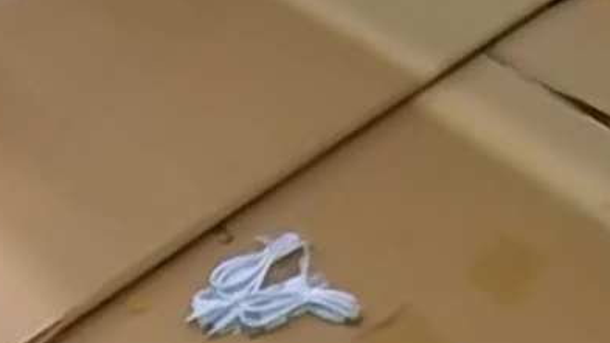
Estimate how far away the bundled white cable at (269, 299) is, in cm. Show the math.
Edge pixels: (186, 318), (357, 300)
True size: about 10.2 cm
Apparent size = sqrt((357 - 186)^2 + (318 - 300)^2) = 172 px
Focal length: about 1160 px
Depth = focal length * true size / apparent size = 1160 * 10.2 / 172 = 68.8 cm
